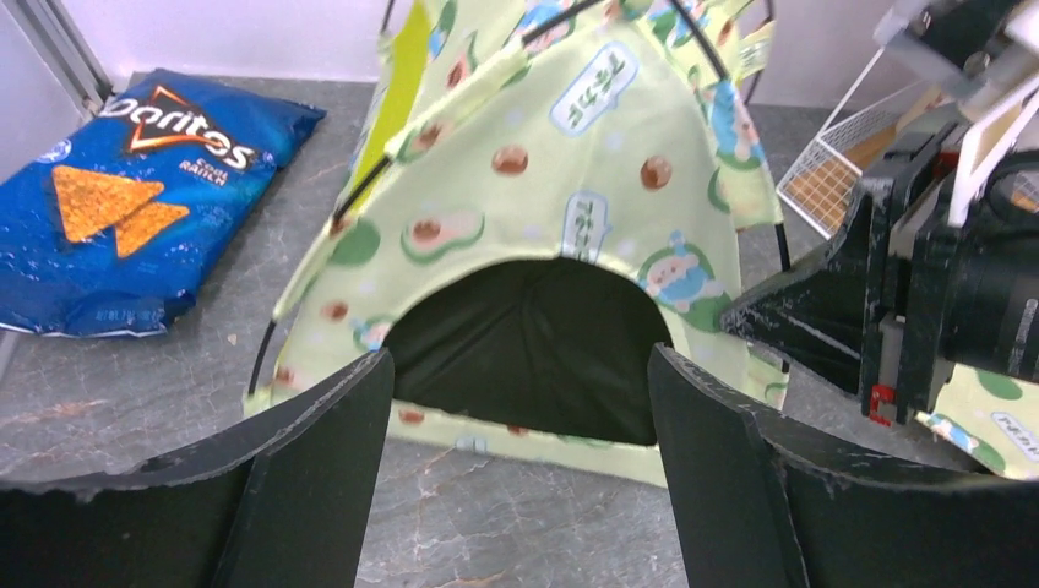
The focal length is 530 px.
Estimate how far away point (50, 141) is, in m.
0.52
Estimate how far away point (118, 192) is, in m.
0.43
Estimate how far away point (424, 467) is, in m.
0.40
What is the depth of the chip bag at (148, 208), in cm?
42.2
